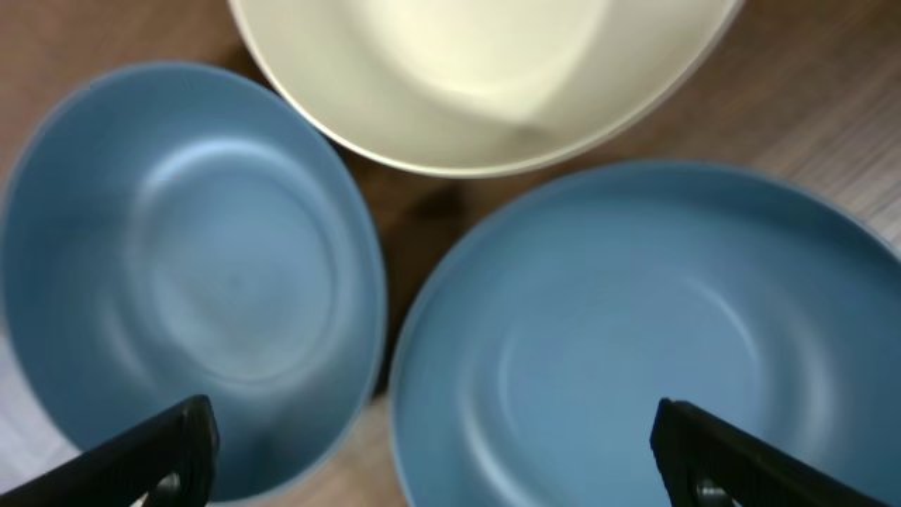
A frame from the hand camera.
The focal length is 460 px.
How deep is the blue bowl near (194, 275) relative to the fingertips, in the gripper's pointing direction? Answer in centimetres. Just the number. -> 15.3
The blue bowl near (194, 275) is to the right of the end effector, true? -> Nope.
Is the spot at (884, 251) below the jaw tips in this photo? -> Nope.
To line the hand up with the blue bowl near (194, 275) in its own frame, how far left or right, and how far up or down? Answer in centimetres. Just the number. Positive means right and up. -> [-14.2, -4.7]
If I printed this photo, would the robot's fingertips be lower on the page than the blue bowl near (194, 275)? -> Yep.
